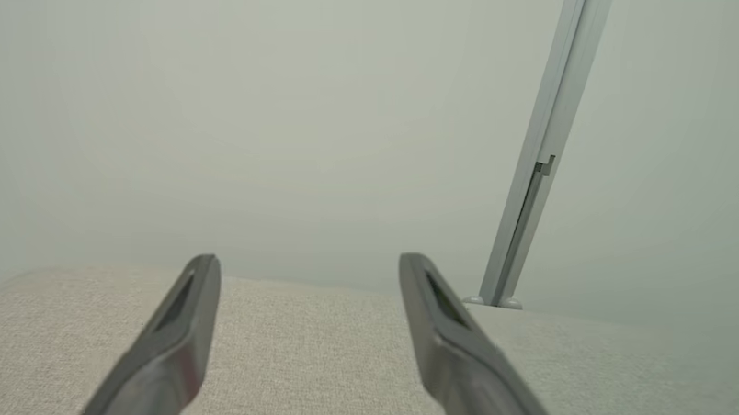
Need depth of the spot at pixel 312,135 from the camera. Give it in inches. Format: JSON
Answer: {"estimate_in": 28.0}
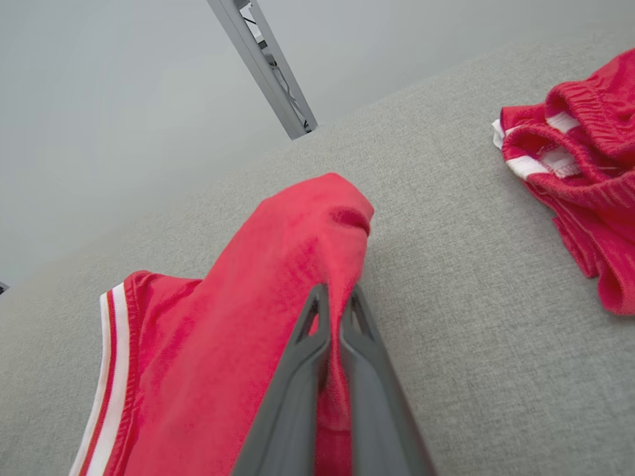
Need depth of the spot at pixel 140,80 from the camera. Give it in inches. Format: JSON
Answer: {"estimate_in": 24.5}
